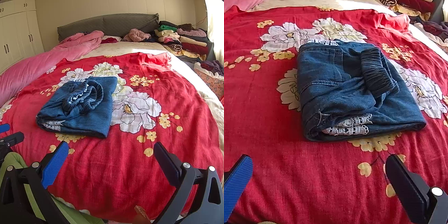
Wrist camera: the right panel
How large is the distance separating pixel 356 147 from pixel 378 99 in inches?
2.76

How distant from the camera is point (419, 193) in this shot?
0.069m

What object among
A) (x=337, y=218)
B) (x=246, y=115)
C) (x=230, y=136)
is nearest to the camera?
(x=337, y=218)

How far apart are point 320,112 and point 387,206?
0.465ft

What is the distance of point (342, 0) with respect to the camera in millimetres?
901

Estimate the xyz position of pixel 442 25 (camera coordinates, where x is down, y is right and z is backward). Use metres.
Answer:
(-0.880, 1.139, -1.269)

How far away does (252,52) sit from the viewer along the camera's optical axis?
0.992 feet

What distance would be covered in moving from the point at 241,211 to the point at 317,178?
96 mm

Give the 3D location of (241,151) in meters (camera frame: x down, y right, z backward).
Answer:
(0.048, -0.112, -0.169)

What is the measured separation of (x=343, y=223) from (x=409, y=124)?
0.162m

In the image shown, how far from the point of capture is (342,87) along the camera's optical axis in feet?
0.647

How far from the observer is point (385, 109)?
0.783 feet

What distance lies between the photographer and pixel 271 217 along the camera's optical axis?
0.456 ft

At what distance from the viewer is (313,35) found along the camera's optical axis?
378mm

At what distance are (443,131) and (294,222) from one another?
27.0 centimetres

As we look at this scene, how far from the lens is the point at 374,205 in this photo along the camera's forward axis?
16.8 centimetres

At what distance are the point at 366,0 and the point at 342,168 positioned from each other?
4.169ft

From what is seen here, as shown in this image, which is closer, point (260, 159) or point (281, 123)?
point (260, 159)

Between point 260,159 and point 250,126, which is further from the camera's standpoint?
point 250,126

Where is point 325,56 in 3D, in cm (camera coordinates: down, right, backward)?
(-9.0, -1.5, -25.6)

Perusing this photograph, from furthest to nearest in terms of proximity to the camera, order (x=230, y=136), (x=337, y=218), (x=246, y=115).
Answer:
(x=246, y=115), (x=230, y=136), (x=337, y=218)

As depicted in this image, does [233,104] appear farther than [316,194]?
Yes

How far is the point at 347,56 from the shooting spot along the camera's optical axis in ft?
0.841
